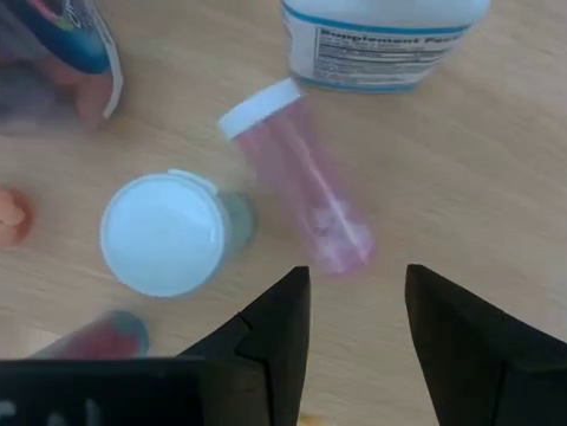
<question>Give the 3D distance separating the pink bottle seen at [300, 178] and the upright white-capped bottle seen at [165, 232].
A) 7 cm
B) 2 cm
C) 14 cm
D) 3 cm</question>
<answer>A</answer>
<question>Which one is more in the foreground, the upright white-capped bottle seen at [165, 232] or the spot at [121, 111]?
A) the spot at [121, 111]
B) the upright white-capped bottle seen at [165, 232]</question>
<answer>B</answer>
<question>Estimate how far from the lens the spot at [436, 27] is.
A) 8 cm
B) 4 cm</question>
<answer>A</answer>
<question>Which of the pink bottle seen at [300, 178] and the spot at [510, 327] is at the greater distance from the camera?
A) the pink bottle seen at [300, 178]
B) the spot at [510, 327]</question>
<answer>A</answer>
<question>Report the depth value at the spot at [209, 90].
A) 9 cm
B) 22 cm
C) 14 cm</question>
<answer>C</answer>
